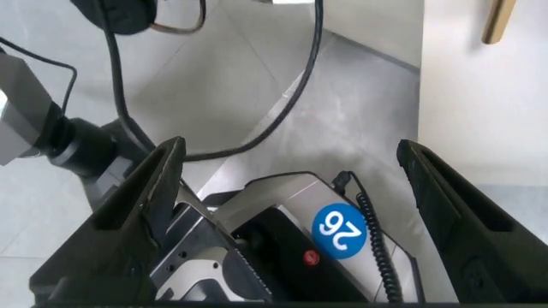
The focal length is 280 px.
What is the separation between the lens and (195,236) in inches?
14.95

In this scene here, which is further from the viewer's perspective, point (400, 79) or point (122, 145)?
point (400, 79)

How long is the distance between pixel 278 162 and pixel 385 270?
523 mm

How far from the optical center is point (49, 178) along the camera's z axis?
64.7cm

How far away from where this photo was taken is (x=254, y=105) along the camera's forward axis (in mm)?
910

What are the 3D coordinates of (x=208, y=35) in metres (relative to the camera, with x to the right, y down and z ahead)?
(-0.155, -0.293, 0.686)

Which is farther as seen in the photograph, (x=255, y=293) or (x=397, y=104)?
(x=397, y=104)

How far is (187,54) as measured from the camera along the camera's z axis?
688 mm

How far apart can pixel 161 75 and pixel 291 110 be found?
42.2cm

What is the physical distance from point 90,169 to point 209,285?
10.11 inches

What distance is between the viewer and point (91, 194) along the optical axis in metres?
0.43

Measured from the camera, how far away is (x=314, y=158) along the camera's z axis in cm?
84.2

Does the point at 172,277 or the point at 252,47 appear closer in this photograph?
the point at 172,277

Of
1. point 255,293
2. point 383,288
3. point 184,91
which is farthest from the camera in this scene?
point 184,91

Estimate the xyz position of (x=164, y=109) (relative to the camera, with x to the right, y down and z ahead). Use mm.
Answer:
(-288, -119, 745)

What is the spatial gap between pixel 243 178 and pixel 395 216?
0.50 m

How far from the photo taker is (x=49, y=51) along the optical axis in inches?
21.17

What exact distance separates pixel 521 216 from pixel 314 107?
22.62 inches

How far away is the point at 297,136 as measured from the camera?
0.90 metres

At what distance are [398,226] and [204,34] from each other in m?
0.67

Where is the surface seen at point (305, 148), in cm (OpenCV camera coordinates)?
(10.9, -1.5, 86.7)

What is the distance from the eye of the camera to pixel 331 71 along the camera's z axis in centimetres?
89.2

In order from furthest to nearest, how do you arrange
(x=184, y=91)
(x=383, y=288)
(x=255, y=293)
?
(x=184, y=91) → (x=383, y=288) → (x=255, y=293)
